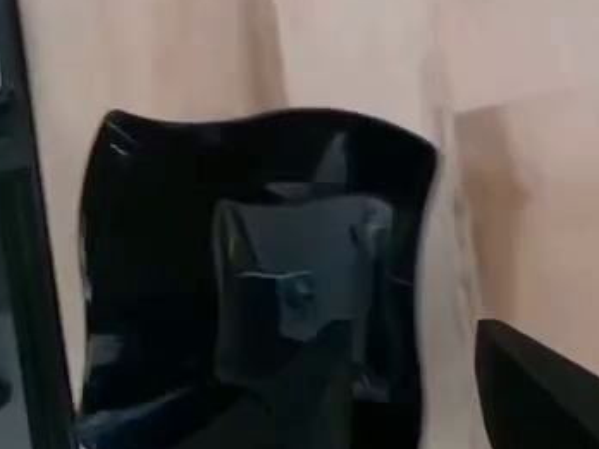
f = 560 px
> Estimate the distance between the camera and point x=217, y=382.
(A) 13.3 centimeters (B) 4.5 centimeters (C) 7.7 centimeters
(A) 13.3 centimeters
> Please report the distance between the lens and point x=465, y=387.
(A) 3.9 centimeters (B) 13.5 centimeters (C) 25.1 centimeters (D) 7.3 centimeters
(B) 13.5 centimeters
> Estimate the camera's range to point x=152, y=341.
(A) 14.3 centimeters (B) 27.4 centimeters
(A) 14.3 centimeters
> Which is closer to the camera if you compare point x=481, y=374 and point x=453, y=236?
(A) point x=481, y=374 (B) point x=453, y=236
(A) point x=481, y=374
> how far point x=181, y=135 from point x=481, y=374
(A) 15.6 centimeters (B) 9.0 centimeters (C) 5.2 centimeters
(B) 9.0 centimeters
> Distance to point x=181, y=135 exceeds distance to point x=364, y=296 by how much?
(A) 1.2 centimeters (B) 2.3 centimeters
(B) 2.3 centimeters
> need distance point x=217, y=382 to point x=152, y=341
(A) 0.2 centimeters (B) 0.5 centimeters (C) 2.1 centimeters (D) 1.0 centimeters
(C) 2.1 centimeters
